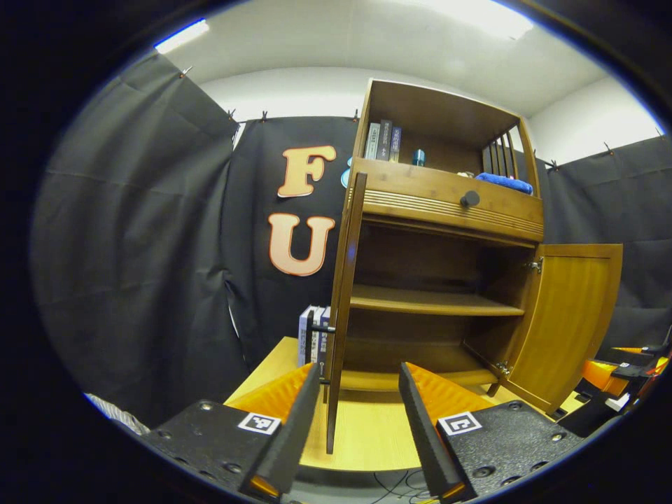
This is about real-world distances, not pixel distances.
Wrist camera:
Pixel column 263, row 346 and pixel column 404, row 202 sit about 1158 mm from each other.
Pixel column 227, row 167 and pixel column 532, row 372 sit about 1617 mm from each other.
Pixel column 400, row 158 and pixel column 416, row 315 sit about 749 mm from each other.
Of pixel column 263, row 346 and pixel column 532, row 372, the shallower in depth is pixel column 532, row 372.
